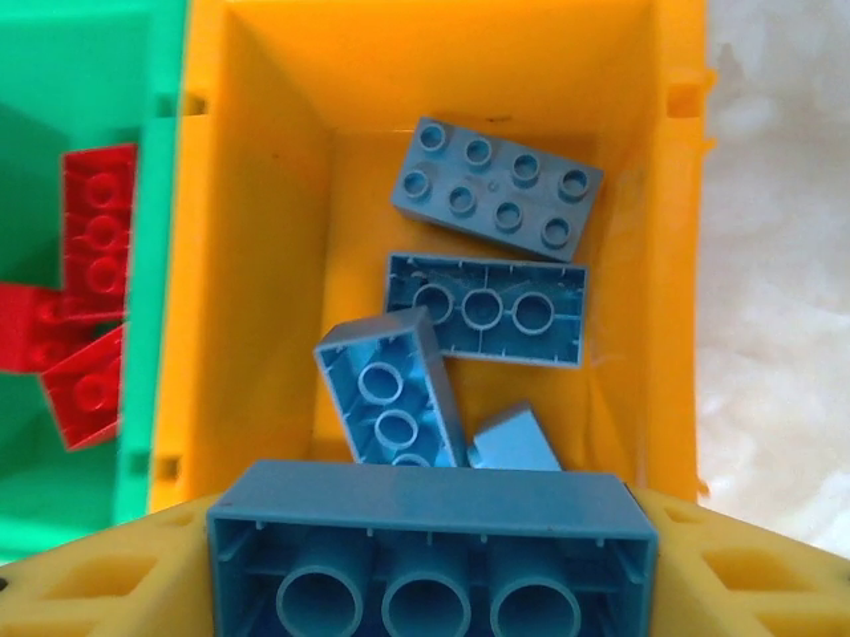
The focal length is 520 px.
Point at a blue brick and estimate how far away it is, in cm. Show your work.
Position in the image: (497, 311)
Edges: (385, 303), (584, 316)
Apparent size = √((584 - 385)² + (316 - 303)²) = 199 px
Physical size ≈ 6.3 cm
Depth = focal length × physical size / apparent size = 520 × 6.3 / 199 = 16.5 cm
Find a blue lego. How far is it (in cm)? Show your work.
Position in the image: (326, 550)
Edges: (210, 548), (656, 548)
Apparent size = 656 - 210 = 446 px
Physical size ≈ 6.2 cm
Depth = focal length × physical size / apparent size = 520 × 6.2 / 446 = 7.2 cm
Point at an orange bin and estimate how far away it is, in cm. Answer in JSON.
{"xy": [308, 92], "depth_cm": 16.3}
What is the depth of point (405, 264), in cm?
17.3
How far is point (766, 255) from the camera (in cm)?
17.4
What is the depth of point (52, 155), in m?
0.21
